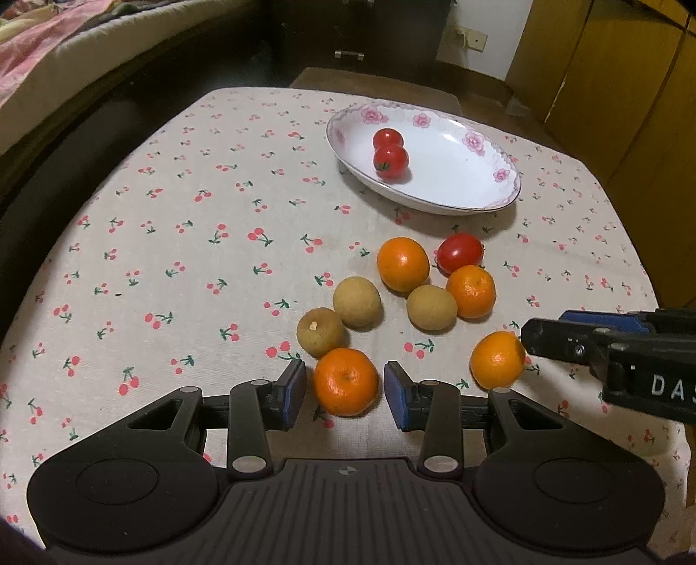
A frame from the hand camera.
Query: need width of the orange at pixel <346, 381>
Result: 0.032 meters
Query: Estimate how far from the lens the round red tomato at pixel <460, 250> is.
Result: 0.215 meters
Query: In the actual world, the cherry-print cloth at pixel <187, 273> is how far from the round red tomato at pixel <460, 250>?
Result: 0.187 meters
